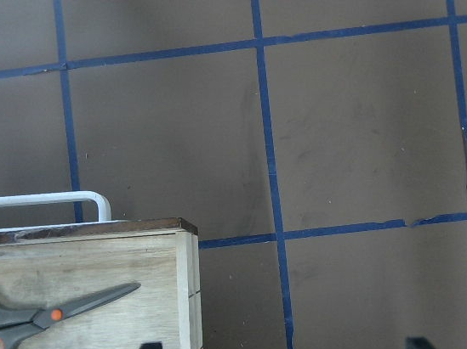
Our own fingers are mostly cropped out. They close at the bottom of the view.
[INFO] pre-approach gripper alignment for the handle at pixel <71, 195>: Left: 17.9 cm, then up: 4.5 cm
